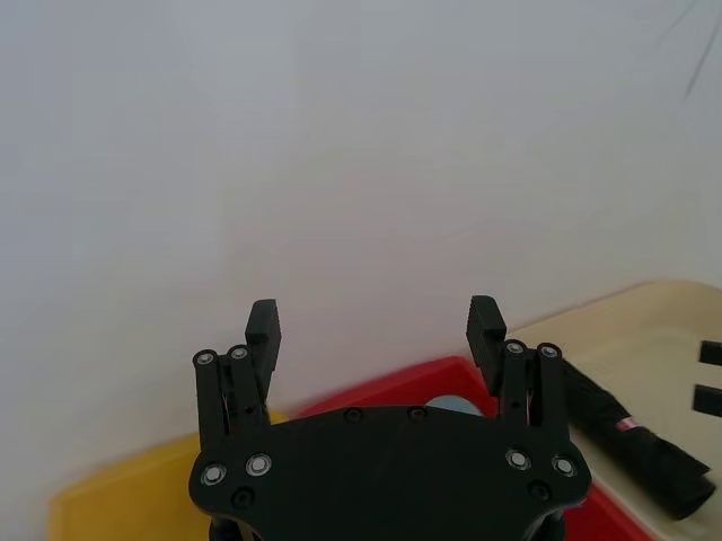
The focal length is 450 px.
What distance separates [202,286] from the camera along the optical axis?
310mm

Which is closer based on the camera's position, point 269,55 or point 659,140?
point 269,55

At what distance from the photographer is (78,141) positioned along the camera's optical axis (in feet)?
0.77

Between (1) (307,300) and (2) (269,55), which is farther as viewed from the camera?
(1) (307,300)

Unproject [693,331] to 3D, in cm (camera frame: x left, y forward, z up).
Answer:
(-45.5, 60.0, -8.3)

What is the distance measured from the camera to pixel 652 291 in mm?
568

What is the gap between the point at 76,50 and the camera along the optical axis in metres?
0.22

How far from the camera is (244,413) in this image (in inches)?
5.29

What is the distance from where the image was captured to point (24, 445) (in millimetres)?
317

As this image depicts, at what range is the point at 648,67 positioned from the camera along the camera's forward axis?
38.4 centimetres

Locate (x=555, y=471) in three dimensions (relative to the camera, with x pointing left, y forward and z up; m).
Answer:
(-0.046, 0.103, -0.047)

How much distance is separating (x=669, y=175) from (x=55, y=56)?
0.55m

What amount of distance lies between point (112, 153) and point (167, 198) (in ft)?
0.12

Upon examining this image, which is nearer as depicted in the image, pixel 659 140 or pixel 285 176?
pixel 285 176

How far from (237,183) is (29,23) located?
123mm

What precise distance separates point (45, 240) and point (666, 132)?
53.4 centimetres

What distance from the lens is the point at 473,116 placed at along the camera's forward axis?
337mm

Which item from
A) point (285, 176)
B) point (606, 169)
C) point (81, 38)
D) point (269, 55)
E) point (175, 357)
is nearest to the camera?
point (81, 38)

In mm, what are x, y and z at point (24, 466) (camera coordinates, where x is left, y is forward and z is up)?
(248, 324, -144)

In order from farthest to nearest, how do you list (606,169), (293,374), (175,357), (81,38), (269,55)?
(606,169)
(293,374)
(175,357)
(269,55)
(81,38)

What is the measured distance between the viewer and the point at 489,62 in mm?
318

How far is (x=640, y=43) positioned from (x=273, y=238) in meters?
0.34

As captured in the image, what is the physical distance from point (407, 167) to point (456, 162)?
4.5cm
